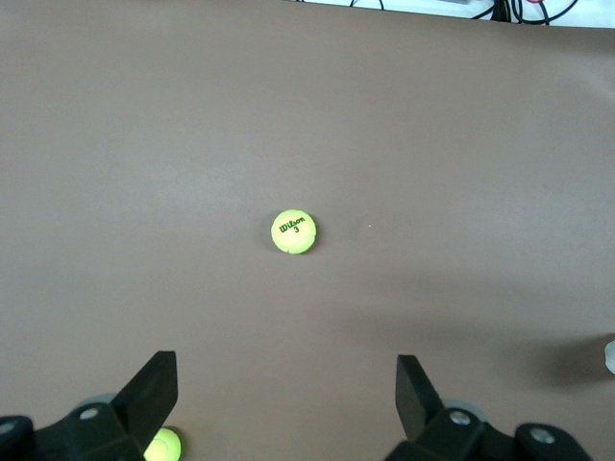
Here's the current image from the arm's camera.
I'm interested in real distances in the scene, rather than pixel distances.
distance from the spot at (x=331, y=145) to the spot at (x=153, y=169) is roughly 30 centimetres
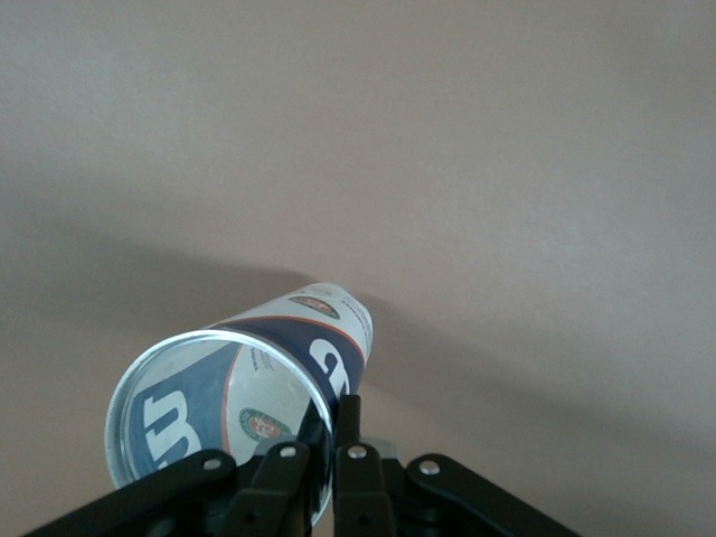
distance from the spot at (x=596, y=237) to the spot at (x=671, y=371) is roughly 15 centimetres
